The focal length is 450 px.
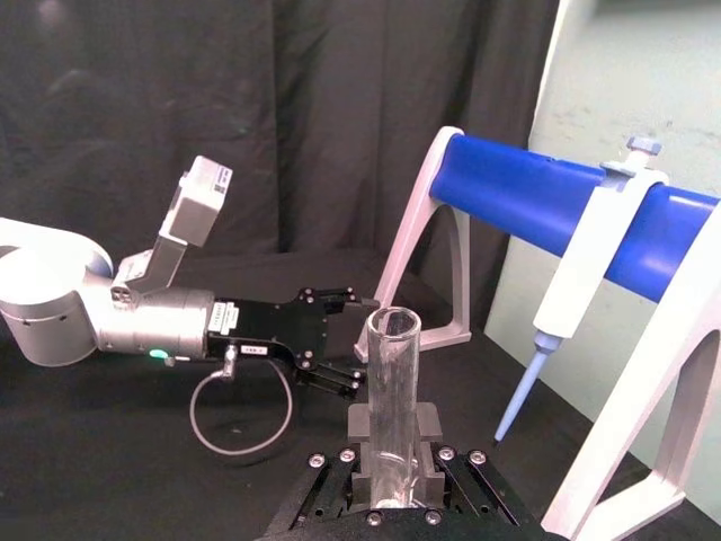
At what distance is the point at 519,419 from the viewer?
1.558 ft

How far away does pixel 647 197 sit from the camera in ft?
0.93

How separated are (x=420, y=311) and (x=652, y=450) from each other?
0.47m

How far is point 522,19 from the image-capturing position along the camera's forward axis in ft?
2.50

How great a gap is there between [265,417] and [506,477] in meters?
0.23

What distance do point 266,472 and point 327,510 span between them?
29.5 cm

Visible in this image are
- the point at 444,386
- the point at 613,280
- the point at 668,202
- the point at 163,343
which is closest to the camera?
the point at 668,202

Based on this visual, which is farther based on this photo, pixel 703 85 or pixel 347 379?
pixel 703 85

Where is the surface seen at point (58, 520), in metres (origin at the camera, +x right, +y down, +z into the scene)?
(-0.222, 0.183, 0.325)

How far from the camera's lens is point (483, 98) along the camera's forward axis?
81.3 cm

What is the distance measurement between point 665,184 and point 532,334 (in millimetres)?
724

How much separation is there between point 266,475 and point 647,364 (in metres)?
0.30

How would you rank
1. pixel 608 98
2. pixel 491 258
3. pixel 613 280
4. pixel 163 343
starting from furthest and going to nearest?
pixel 491 258, pixel 608 98, pixel 163 343, pixel 613 280

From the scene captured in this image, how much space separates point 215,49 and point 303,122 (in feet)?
0.56

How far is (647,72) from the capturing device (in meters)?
0.66

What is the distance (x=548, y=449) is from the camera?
0.44m

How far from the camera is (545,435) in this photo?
1.501 ft

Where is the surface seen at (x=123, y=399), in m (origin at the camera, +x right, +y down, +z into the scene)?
(-0.237, 0.128, 0.441)

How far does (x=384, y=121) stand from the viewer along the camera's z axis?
78.7 cm

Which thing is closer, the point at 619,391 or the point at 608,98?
the point at 619,391

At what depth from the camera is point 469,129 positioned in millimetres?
834

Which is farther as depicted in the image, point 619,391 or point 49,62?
point 49,62

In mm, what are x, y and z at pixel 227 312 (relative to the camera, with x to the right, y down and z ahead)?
(-111, 34, 370)
